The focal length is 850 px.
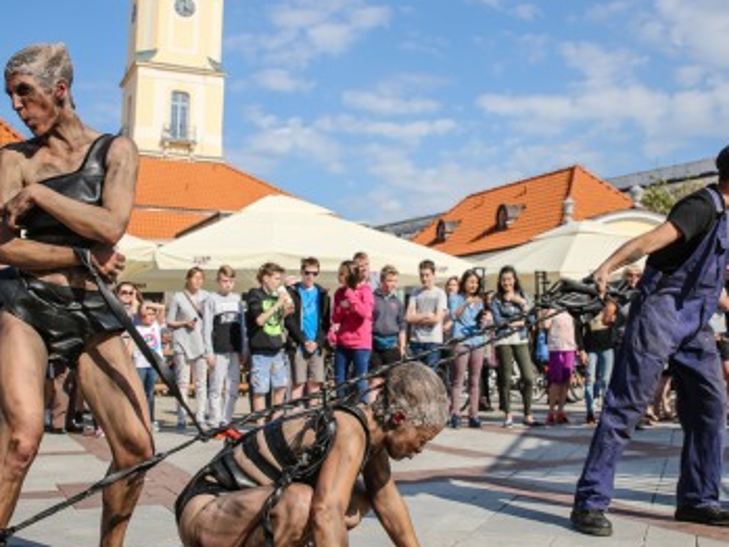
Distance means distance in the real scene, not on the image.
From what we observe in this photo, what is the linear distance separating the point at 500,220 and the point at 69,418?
114 feet

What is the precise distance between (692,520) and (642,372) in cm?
90

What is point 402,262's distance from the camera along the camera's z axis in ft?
43.2

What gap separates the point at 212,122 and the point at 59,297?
50124 mm

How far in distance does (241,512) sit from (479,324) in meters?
8.17

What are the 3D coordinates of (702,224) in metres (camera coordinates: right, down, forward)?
(1.83, -0.27, 4.56)

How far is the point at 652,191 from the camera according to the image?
50.8 m

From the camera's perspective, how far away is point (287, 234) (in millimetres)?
12852

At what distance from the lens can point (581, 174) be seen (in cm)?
4185

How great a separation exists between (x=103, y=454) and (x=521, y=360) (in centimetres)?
538

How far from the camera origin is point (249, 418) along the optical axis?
3.24 m

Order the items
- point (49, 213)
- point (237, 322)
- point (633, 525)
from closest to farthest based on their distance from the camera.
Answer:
point (49, 213), point (633, 525), point (237, 322)

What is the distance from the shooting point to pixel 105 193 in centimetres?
333

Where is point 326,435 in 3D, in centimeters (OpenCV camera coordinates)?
(-12, 54, 283)

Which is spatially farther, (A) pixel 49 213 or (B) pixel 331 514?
(A) pixel 49 213

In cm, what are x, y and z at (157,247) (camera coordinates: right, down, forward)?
(-311, -39, 1293)

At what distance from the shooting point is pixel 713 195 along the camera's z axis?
4747mm

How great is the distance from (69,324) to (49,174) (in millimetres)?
601

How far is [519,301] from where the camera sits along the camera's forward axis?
34.9 ft

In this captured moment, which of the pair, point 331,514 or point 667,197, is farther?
point 667,197

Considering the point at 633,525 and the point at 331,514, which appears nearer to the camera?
the point at 331,514

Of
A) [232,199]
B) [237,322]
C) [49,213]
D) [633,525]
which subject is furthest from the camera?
[232,199]

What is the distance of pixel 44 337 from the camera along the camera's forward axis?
3.31 meters
